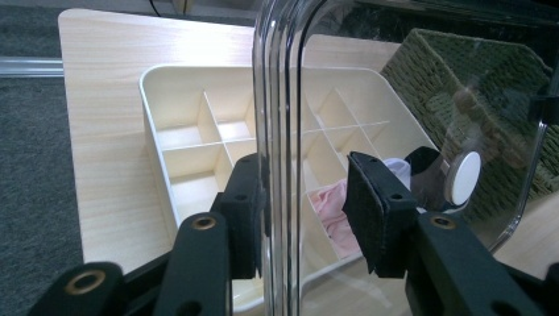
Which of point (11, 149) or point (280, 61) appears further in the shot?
point (11, 149)

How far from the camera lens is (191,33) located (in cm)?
39.1

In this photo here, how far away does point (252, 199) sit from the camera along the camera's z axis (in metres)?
0.078

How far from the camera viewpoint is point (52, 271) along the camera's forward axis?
2.310ft

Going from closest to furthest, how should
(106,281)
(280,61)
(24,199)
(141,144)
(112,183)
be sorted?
(106,281)
(280,61)
(112,183)
(141,144)
(24,199)

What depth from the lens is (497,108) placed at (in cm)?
24.4

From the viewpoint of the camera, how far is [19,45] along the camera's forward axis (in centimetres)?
99.9

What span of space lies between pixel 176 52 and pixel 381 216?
360 mm

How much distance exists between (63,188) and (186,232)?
956mm

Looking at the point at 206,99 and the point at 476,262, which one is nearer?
the point at 476,262

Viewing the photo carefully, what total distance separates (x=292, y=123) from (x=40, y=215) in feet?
3.102

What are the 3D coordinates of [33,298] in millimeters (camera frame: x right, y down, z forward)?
(-578, 329, 667)

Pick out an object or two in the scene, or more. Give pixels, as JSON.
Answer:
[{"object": "pink cloth", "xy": [336, 213]}]

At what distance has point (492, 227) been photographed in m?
0.256

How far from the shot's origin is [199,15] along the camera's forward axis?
4.782ft

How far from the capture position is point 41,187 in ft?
2.598

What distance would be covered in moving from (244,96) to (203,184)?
0.104 meters

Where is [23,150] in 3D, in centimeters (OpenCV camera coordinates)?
(-74.6, -2.1, 82.3)
